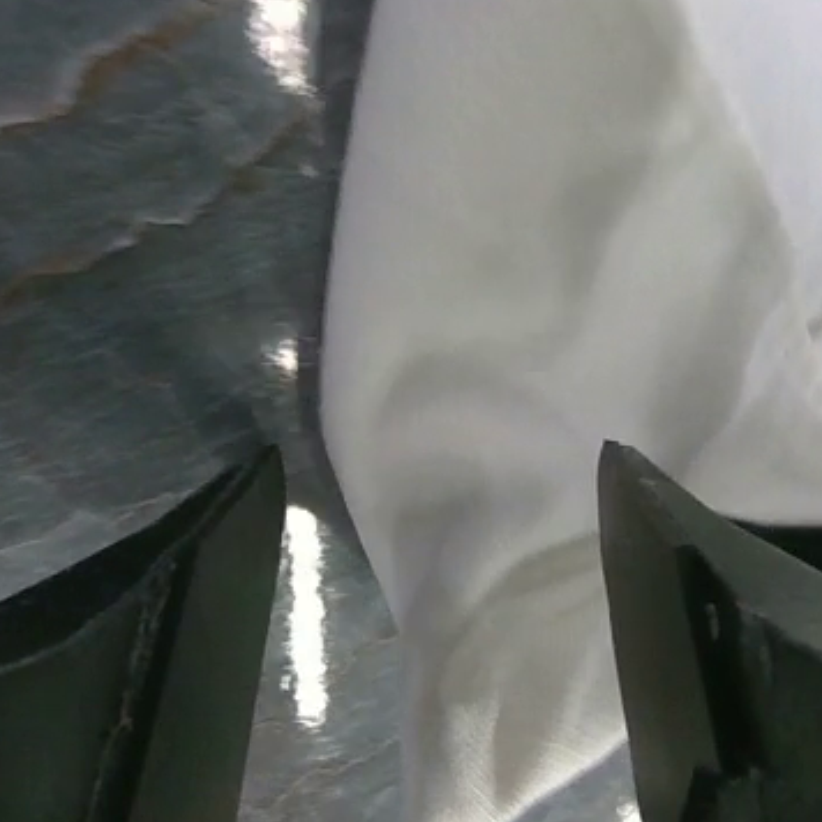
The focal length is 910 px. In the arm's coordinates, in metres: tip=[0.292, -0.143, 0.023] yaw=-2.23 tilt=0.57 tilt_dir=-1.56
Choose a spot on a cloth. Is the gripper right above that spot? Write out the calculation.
Cloth: at (763, 146)
Spot straight below the gripper: (405, 428)
Gap right in the picture ≈ 0.075 m
Gap up in the picture ≈ 0.039 m
Picture right, in the arm's axes = (cos(yaw), sin(yaw)) = (cos(-2.23), sin(-2.23)) = (-0.612, -0.790)
Picture up, in the arm's axes = (-sin(yaw), cos(yaw)) = (0.790, -0.612)
Move = gap right × picture right + gap up × picture up = 0.075 × (-0.612, -0.790) + 0.039 × (0.790, -0.612) = (-0.015, -0.083) m
Goal = tip + move = (0.292, -0.143) + (-0.015, -0.083) = (0.277, -0.226) m
Length of the move = √((-0.015)² + (-0.083)²) = 0.084 m
Lined up (within 0.02 m)? 0.084 ≥ 0.02, so no
